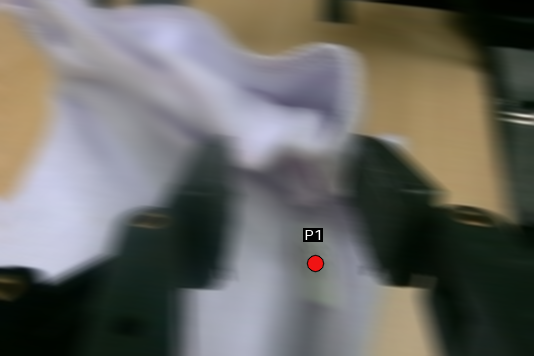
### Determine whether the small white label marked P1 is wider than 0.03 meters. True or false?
false

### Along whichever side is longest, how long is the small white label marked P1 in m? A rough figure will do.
0.04

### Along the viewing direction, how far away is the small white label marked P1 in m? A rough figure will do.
0.17

